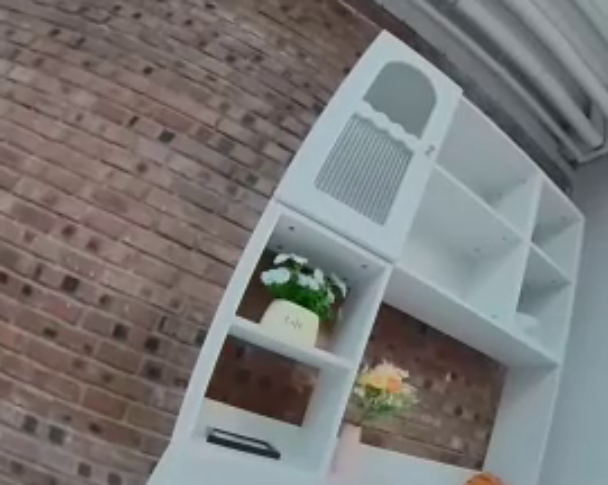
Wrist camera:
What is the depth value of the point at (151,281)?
93.9 cm or so.
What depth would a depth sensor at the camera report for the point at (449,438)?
The point at (449,438) sits about 99.0 cm away.
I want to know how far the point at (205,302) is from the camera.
Roughly 95.8 cm.
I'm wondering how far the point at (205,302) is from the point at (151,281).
Straight line: 15.1 cm.
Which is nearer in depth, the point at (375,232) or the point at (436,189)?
The point at (375,232) is nearer.
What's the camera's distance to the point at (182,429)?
The point at (182,429) sits about 56.3 cm away.
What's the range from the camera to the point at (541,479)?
About 92.3 cm from the camera.
